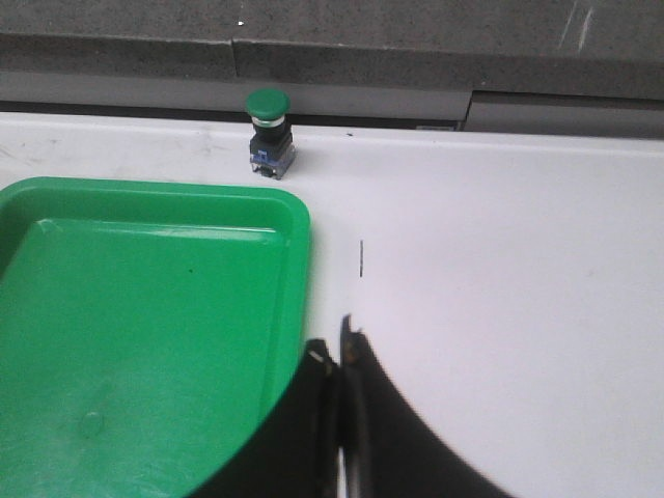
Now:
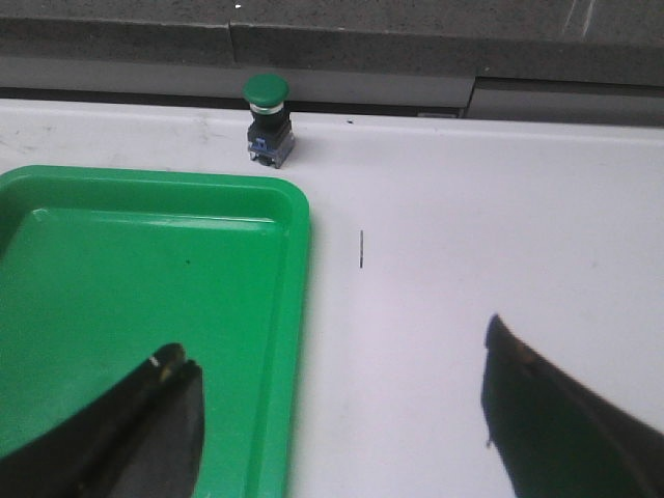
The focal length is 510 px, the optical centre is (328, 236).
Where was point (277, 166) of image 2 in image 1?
[278, 177]
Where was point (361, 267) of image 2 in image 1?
[361, 276]
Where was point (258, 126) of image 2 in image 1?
[260, 138]
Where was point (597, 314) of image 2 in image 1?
[594, 323]
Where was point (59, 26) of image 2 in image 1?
[66, 42]
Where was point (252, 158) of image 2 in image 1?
[254, 169]
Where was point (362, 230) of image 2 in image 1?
[362, 240]
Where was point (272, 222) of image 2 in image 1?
[273, 232]
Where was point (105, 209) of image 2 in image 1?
[109, 219]
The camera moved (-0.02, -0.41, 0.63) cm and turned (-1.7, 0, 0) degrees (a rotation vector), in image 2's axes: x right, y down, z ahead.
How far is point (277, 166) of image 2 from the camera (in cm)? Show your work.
In image 1: (278, 177)
Lens distortion: small
Corrected for the turn = (278, 177) rotated by (1.7, 0, 0) degrees = (278, 162)
Shift in y = 162 − 166 = -4 px, too small to triangulate
Depth by eye ≈ 46.6 cm
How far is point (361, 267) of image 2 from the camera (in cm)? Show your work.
In image 1: (361, 276)
Lens distortion: small
Corrected for the turn = (361, 276) rotated by (1.7, 0, 0) degrees = (361, 261)
Shift in y = 261 − 267 = -6 px, too small to triangulate
Depth by eye ≈ 40.3 cm
